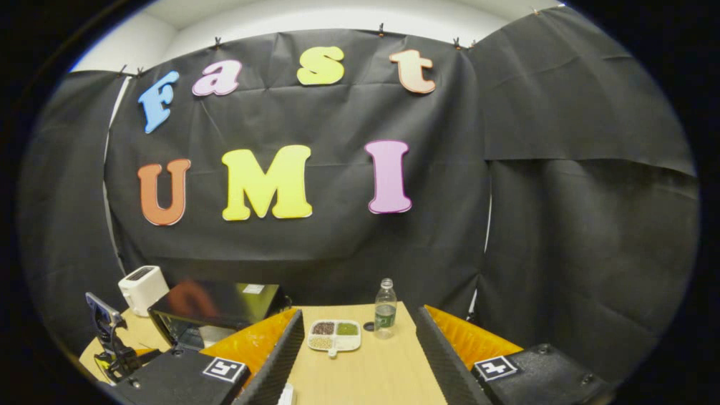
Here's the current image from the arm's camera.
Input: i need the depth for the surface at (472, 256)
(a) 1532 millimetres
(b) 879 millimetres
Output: (b)
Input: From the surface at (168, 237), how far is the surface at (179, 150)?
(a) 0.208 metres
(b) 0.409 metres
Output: (b)
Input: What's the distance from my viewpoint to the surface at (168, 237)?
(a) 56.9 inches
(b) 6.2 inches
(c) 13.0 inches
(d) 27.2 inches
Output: (d)
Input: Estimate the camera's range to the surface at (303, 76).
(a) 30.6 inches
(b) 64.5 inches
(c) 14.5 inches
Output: (a)
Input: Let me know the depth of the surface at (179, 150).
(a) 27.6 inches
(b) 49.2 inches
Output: (a)
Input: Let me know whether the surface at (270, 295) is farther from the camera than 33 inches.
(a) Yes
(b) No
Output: (b)
